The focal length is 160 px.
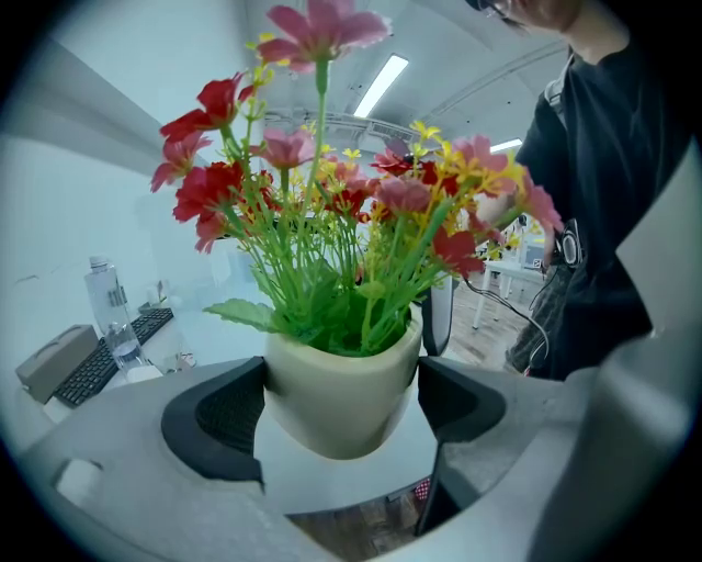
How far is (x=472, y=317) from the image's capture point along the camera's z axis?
182.4 centimetres

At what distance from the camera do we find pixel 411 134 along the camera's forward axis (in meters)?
2.528

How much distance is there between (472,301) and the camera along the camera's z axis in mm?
2327

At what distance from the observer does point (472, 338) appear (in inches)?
55.85

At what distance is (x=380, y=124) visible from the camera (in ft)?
7.675

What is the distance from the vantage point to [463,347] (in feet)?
4.288

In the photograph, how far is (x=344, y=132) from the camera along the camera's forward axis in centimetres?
285.4

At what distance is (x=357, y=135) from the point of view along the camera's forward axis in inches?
115.37

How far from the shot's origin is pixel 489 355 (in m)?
1.154
